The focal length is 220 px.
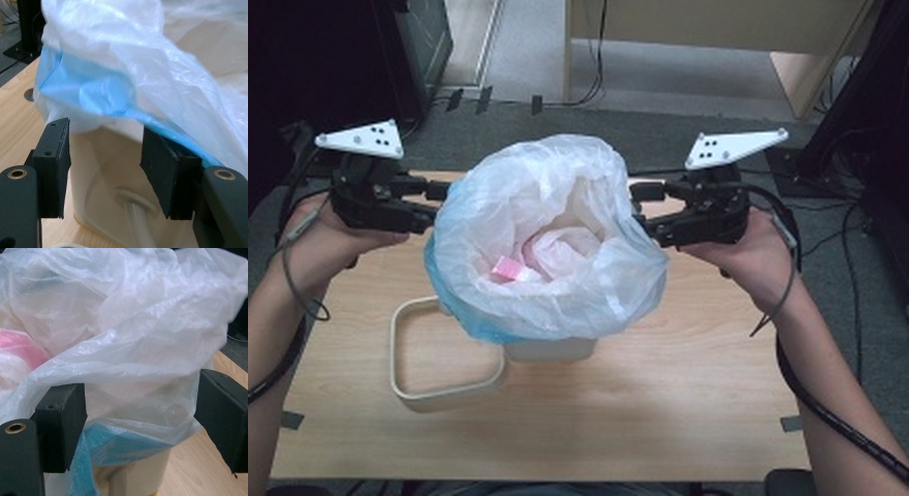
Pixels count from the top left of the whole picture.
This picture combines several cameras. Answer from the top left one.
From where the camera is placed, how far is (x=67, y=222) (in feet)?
1.158

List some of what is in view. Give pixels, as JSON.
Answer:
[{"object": "bin wall", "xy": [100, 170]}, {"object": "blue-edged film", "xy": [179, 140]}, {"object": "blue band", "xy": [90, 95]}]

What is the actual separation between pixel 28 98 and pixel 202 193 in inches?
19.91

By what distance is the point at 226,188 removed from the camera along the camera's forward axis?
68mm

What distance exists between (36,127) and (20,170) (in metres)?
0.421

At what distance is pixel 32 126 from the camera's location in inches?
18.03

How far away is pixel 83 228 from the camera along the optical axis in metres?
0.353

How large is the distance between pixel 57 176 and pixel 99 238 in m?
0.322

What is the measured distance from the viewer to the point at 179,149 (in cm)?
8.4

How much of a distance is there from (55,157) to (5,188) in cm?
1.8

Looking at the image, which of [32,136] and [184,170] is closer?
[184,170]

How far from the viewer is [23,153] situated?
41.3 centimetres

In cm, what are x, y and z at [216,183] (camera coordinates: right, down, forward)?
(2.6, 1.7, 7.0)

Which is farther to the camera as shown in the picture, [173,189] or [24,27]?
[24,27]

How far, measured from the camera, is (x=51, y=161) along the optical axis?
0.234 feet

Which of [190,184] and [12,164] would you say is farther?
[12,164]

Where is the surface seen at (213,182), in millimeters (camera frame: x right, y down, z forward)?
(25, 17, 70)

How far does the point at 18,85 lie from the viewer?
1.732 feet
